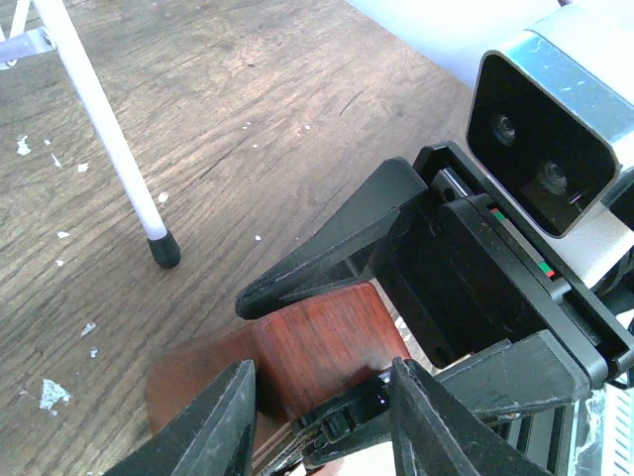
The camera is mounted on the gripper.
Query: Estimate the distance between the camera and the surface at (427,391). [meters] Just the number.
Result: 0.073
Query: Does the camera see the surface at (271,78) at a greater distance than the surface at (75,336)? Reply YES or NO.
Result: YES
Query: Depth of the surface at (54,329) from the viewer, in meters? Just the number.
Result: 0.250
Query: What distance separates the surface at (61,51) from the camera, in meters? Just the number.
Result: 0.203
Query: How far does the surface at (61,51) sit from the surface at (75,336), in meters? Just the number.
Result: 0.172
Query: What depth would a depth sensor at the camera report for the surface at (329,67), in meters? Just the number.
Result: 0.493
